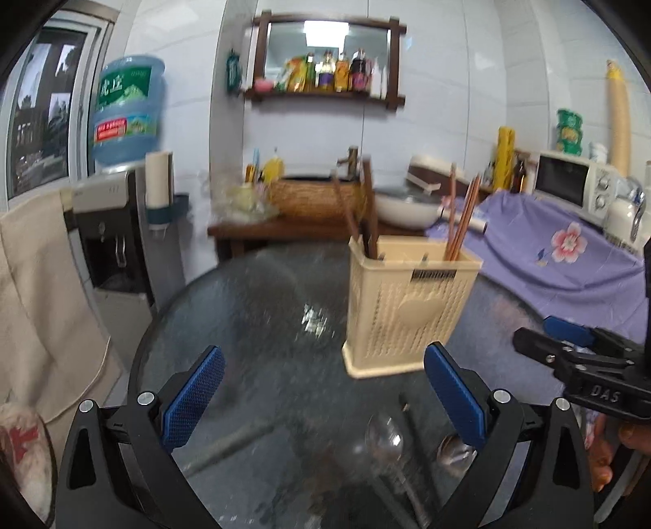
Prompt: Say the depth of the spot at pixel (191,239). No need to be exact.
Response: 90 centimetres

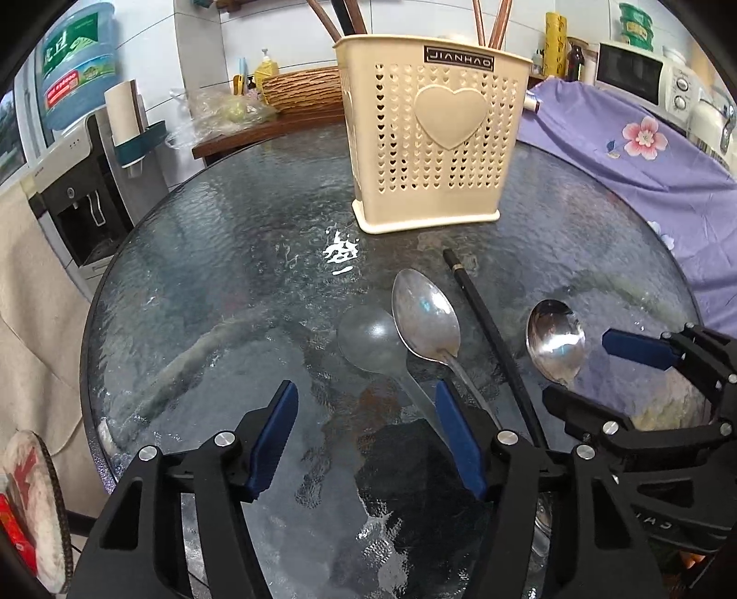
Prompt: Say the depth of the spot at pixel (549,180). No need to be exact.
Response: 33 centimetres

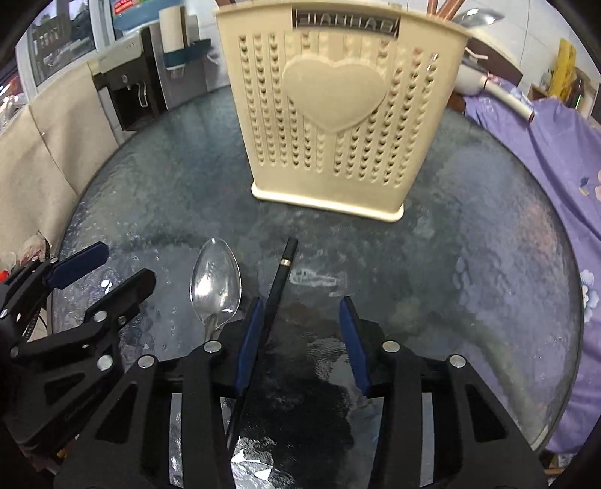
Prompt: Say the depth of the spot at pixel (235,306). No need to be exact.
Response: 13 centimetres

